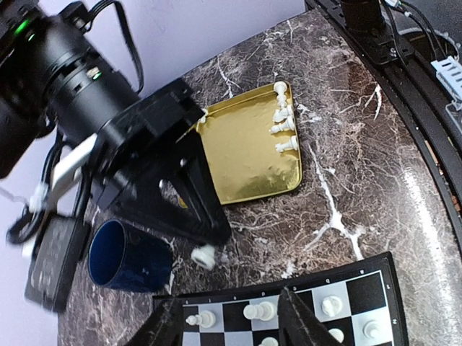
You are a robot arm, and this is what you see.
Only counting the approach direction, the gold tray located at (249, 171) is forward of the fingertip plane by 0.225 m.
Looking down the gripper's axis, the fingertips are behind the blue mug located at (131, 261) by 0.128 m.
In the left-right direction, the white pawn located at (292, 144) is displaced from the claw by 0.074 m right.
